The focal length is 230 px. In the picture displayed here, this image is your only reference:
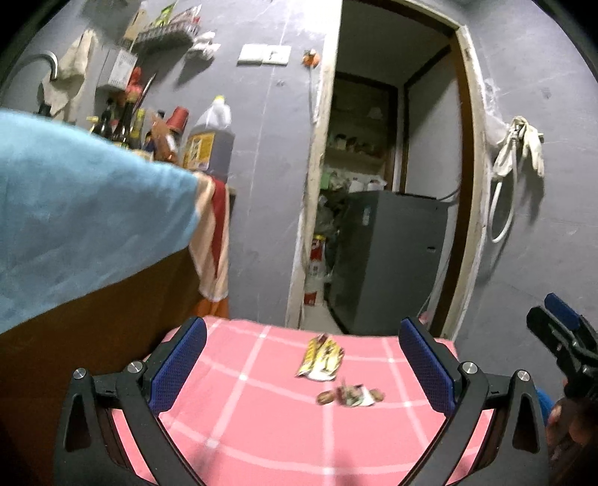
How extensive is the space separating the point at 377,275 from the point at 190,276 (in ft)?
3.13

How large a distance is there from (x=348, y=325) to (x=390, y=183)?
4.294 ft

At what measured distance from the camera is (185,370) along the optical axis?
79mm

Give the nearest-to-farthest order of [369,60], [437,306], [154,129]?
[154,129] → [437,306] → [369,60]

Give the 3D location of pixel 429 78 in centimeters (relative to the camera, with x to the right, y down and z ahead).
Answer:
(101.2, -135.1, 118.8)

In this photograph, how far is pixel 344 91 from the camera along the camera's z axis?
5.791 feet

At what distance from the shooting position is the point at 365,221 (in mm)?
1175

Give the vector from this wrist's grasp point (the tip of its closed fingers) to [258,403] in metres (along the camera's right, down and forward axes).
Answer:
(-0.045, 0.130, 0.077)

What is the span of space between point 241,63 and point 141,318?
2.624 feet

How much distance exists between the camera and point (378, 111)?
1794 mm

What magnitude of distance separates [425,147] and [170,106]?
1.63 m

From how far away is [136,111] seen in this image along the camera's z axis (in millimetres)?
525

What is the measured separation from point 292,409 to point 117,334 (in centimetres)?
20.6

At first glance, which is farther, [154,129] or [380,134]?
[380,134]

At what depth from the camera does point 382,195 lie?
1042 millimetres

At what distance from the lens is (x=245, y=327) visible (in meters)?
0.36

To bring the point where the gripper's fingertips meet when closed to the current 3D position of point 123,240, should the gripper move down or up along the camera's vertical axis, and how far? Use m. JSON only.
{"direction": "up", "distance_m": 0.046}

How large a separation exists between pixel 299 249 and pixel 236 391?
20.91 inches

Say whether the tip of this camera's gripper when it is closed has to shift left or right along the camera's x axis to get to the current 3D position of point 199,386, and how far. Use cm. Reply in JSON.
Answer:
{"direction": "left", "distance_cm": 10.8}

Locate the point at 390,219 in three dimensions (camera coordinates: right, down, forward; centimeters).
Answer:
(44.9, -16.0, 107.3)

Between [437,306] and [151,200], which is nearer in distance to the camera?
[151,200]

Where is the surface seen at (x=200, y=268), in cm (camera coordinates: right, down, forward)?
(-19.5, 3.3, 41.8)

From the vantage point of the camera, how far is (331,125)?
182.8 cm

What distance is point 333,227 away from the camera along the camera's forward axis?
167.3cm

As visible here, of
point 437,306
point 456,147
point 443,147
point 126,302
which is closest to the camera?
point 126,302

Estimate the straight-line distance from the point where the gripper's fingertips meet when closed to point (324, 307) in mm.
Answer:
1596
